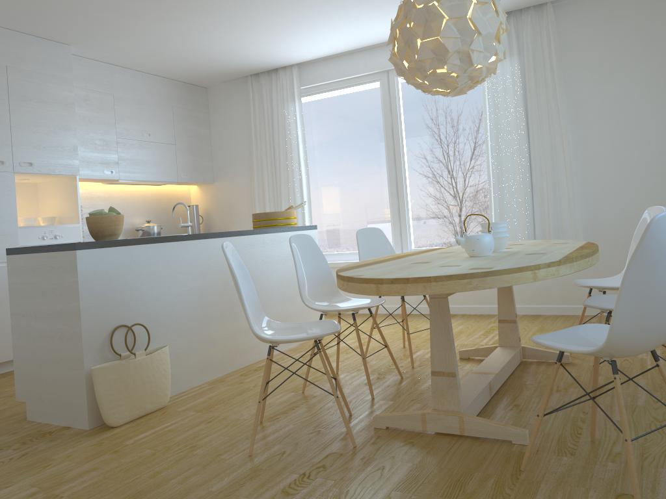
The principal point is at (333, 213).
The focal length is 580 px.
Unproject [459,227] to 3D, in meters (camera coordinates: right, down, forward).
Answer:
(1.22, 0.14, 5.55)

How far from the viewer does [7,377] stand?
14.0ft

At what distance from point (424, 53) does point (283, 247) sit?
7.04 ft

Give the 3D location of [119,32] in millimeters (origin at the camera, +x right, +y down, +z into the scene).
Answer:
(-1802, -1528, 4871)

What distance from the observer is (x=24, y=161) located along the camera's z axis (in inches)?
182

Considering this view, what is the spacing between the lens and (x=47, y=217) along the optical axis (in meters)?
5.05

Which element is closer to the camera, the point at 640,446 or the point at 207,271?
the point at 640,446

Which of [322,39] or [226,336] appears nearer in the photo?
[226,336]

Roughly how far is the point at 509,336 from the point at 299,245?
1.42 meters

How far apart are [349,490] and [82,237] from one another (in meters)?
4.21

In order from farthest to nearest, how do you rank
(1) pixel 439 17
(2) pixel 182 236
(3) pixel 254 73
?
(3) pixel 254 73
(2) pixel 182 236
(1) pixel 439 17

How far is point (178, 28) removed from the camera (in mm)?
4875

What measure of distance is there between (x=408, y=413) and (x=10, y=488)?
164cm

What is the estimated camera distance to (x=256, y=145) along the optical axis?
6.52m

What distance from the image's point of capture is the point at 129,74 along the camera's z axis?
5.90 m

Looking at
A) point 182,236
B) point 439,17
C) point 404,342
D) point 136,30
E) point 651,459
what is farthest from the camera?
point 136,30

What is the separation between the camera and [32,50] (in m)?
4.76

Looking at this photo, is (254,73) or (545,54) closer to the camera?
(545,54)

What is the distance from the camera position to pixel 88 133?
5415 millimetres

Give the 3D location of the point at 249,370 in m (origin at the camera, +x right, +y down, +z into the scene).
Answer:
(-0.56, 1.06, 3.89)

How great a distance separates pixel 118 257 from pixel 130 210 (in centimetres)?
329

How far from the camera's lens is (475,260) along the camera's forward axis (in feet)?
8.47

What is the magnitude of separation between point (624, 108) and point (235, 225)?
4.20m
